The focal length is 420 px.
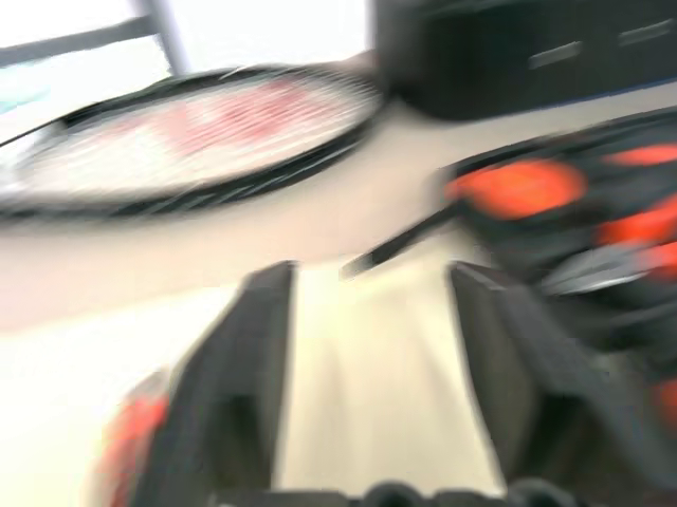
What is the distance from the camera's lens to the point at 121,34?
0.58 metres

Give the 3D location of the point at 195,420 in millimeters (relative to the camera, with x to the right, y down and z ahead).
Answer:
(-23, 27, 67)

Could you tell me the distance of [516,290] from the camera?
0.08 meters

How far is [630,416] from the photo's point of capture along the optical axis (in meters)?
0.07

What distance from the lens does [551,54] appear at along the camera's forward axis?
1.101 feet

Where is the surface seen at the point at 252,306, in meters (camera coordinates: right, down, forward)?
(-0.016, 0.009, 0.077)

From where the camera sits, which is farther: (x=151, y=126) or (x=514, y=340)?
(x=151, y=126)

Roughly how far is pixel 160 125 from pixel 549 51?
331 mm

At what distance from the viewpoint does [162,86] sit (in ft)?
1.27

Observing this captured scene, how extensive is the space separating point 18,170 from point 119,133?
0.261ft

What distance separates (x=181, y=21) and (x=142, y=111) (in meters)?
0.33

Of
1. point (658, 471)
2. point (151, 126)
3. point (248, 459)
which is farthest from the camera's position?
point (151, 126)

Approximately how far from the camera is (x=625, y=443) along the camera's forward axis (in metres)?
0.06

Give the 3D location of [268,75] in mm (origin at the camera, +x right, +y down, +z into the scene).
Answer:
(-70, -177, 410)

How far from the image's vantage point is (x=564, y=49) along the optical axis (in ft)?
1.10

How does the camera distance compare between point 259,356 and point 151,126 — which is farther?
point 151,126

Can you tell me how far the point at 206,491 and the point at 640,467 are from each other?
0.202 feet

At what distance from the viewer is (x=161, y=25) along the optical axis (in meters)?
0.61

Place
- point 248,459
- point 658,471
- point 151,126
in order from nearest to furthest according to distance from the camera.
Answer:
point 658,471 < point 248,459 < point 151,126

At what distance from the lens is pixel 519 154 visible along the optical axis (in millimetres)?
237

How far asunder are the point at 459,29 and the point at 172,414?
33.8 centimetres

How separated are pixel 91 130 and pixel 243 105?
0.13 m
